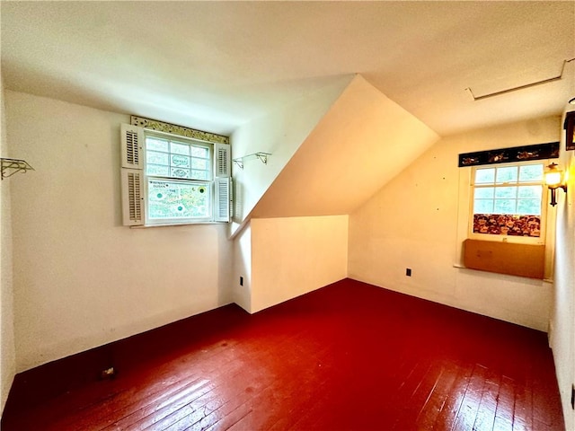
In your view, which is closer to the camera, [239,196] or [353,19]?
[353,19]

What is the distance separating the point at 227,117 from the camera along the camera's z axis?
8.60ft

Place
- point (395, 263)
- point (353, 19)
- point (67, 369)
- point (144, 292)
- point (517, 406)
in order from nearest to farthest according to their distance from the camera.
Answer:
point (353, 19), point (517, 406), point (67, 369), point (144, 292), point (395, 263)

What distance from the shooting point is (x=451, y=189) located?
324 centimetres

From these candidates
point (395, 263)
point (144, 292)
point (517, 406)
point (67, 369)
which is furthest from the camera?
point (395, 263)

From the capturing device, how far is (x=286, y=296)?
3.49 meters

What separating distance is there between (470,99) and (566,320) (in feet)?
6.50

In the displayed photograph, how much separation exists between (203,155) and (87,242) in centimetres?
162

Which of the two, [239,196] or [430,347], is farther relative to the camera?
[239,196]

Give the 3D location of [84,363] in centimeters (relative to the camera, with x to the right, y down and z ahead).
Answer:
(-189, 137, 208)

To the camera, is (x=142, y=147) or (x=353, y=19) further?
(x=142, y=147)

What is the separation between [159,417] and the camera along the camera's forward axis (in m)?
1.54

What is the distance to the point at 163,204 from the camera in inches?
109

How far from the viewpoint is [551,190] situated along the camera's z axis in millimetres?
2338

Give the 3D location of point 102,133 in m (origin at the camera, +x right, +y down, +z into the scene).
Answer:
(-1.90, -0.85, 2.30)

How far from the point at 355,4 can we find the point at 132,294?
10.4 feet

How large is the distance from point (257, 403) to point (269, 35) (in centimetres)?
248

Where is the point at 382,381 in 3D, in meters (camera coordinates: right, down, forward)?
(0.79, 1.39, 1.87)

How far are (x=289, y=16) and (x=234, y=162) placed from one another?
207 cm

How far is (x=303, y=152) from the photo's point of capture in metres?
2.26

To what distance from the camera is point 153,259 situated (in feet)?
8.72

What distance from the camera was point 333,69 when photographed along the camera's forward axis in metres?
1.69

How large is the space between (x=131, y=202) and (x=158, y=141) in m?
0.81
